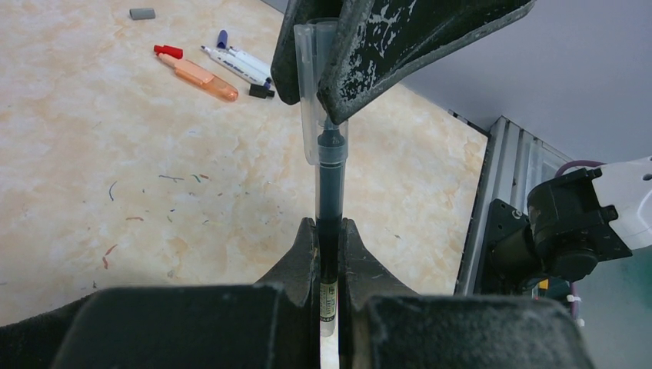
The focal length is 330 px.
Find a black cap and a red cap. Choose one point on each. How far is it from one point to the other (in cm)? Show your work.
Black cap: at (261, 91), depth ≈ 44.3 cm
Red cap: at (167, 51), depth ≈ 42.9 cm
Gap across the image ≈ 12.9 cm
Depth gap = 44.3 - 42.9 = 1.4 cm
Total distance = √(gap across the image² + depth gap²) = √(12.9² + 1.4²) = 13.0 cm
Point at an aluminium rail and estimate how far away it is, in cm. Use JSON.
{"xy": [500, 192], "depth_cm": 49.8}
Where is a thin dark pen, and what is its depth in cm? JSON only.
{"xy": [329, 192], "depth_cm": 11.0}
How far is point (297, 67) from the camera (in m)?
0.09
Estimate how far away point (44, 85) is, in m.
0.36
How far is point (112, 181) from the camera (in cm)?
32.4
